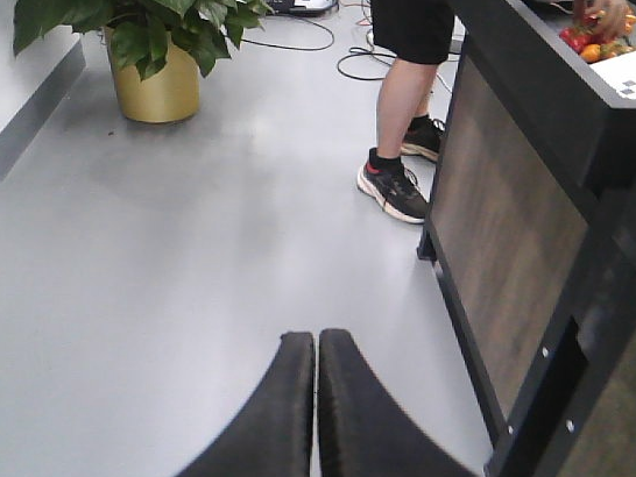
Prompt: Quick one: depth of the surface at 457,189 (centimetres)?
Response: Its depth is about 130 centimetres.

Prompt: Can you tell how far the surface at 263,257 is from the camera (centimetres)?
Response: Looks like 155 centimetres.

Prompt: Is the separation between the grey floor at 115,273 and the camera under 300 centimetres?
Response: Yes.

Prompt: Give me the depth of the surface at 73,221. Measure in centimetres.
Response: 163 centimetres or so.

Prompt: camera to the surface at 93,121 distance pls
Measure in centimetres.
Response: 209 centimetres or so.

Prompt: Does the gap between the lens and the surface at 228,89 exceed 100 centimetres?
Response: Yes.

